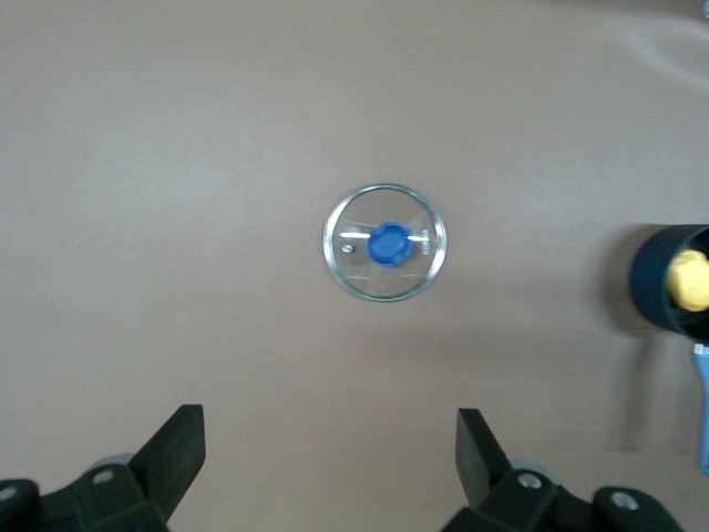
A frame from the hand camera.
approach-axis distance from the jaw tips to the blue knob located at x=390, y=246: 41.9 cm
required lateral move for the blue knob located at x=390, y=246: right
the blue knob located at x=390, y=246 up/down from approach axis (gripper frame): up by 5.8 cm
